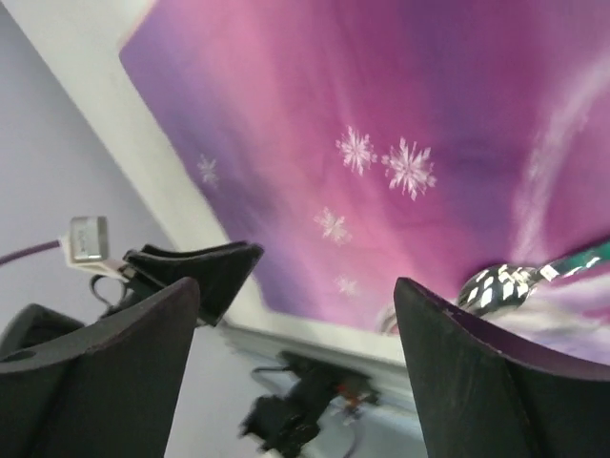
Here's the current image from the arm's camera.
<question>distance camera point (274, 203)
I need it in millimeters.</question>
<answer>411 millimeters</answer>
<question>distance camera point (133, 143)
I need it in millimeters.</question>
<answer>542 millimeters</answer>
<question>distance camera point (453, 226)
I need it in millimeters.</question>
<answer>282 millimeters</answer>
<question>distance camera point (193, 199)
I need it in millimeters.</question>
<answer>528 millimeters</answer>
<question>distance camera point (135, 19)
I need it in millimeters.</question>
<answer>369 millimeters</answer>
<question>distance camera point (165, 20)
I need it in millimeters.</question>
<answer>343 millimeters</answer>
